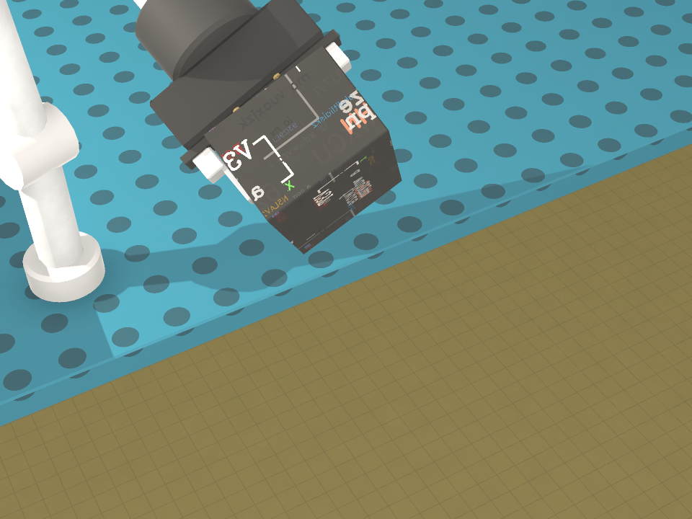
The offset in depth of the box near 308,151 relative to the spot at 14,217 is -55 cm.
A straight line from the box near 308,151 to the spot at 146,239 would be 55 cm long.
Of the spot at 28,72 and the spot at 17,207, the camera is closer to the spot at 28,72.
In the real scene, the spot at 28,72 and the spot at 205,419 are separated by 109 cm, point to point.
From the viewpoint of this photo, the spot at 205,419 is 195 cm away.
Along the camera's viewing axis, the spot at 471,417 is 194 cm out.
